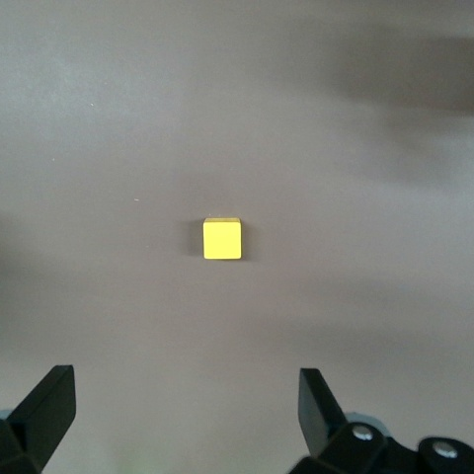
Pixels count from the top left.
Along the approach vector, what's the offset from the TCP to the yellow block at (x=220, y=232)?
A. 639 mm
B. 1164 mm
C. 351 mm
C. 351 mm
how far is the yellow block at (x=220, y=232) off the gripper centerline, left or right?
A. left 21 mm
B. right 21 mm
B. right 21 mm
